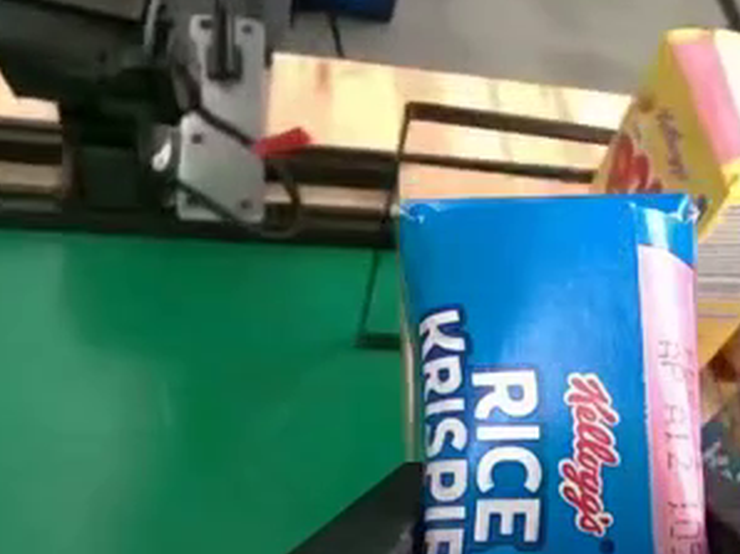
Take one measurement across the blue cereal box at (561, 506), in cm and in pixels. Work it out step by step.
Physical span ≈ 3.0 cm
Edge pixels: (424, 507), (700, 506)
Apparent span = √((700 − 424)² + (507 − 506)²) = 276 px
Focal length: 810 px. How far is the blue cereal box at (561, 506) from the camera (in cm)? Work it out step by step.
Distance = focal length × physical span / apparent span = 810 × 3.0 / 276 = 8.8 cm
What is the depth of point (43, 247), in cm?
46.4
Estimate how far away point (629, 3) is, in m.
2.236
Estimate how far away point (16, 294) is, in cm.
44.5
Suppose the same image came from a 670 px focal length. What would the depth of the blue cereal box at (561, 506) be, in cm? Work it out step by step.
Distance = focal length × physical span / apparent span = 670 × 3.0 / 276 = 7.3 cm
